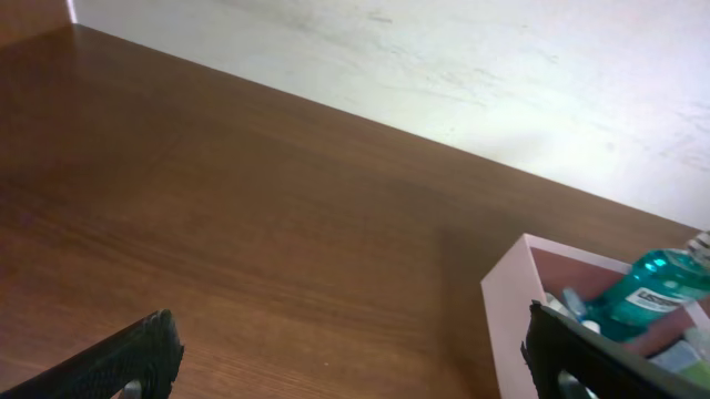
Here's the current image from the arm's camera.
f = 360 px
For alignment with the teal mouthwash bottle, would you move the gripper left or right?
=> Right.
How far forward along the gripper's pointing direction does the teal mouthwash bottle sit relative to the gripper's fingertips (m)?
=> 0.211 meters.
